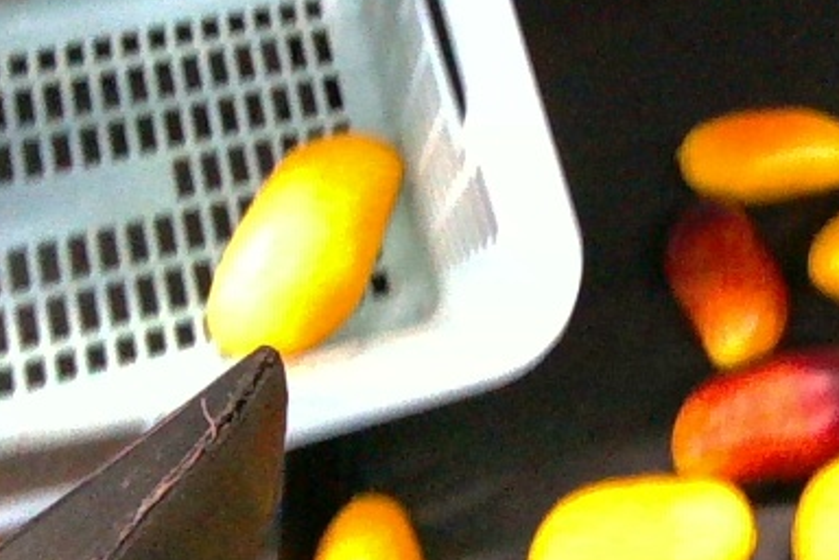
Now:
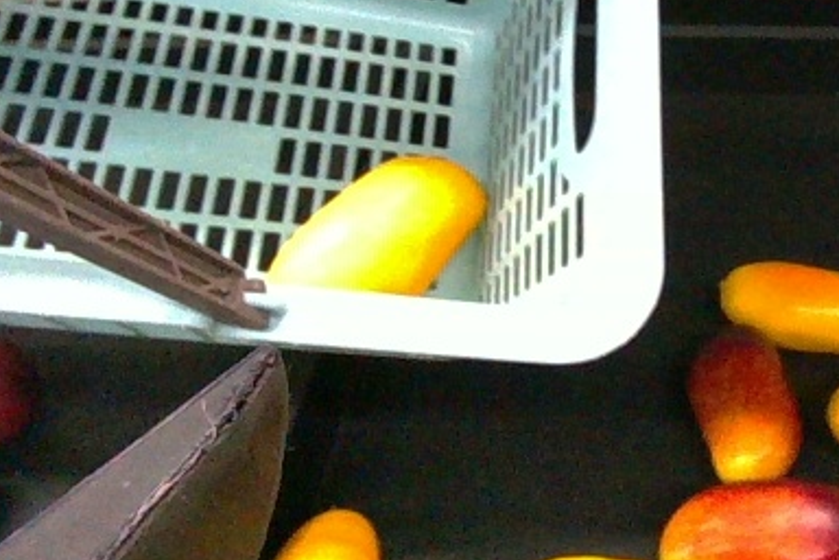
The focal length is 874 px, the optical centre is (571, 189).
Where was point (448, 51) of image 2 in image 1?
[311, 2]
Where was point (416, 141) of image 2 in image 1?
[311, 111]
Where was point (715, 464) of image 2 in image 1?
[707, 351]
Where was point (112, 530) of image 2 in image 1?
on the gripper
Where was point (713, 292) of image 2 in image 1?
[671, 164]
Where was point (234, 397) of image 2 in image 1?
on the gripper
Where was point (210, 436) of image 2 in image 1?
on the gripper
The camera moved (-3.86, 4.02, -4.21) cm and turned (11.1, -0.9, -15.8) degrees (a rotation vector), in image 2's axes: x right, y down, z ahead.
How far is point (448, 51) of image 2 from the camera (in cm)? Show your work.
Match in image 1: (311, 2)
Lens distortion: small
Corrected for the turn = (311, 2) rotated by (-11.1, 0.9, 15.8) degrees = (369, 113)
Parallax in x = 369 - 448 = -79 px
Pixels from centre = 369 - 571 = -202 px
Depth = (focal length · move right - pixels from centre · move ahead) / parallax = (874 · (-3.86) - (-202) · (-4.21)) / (-79) = (-3373.64 - 850.42) / (-79) = -4224.06 / (-79) = 53.5 cm
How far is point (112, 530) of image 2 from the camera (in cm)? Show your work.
Match in image 1: it moves with the camera, so can't triangulate
Depth by eye ≈ 6.9 cm
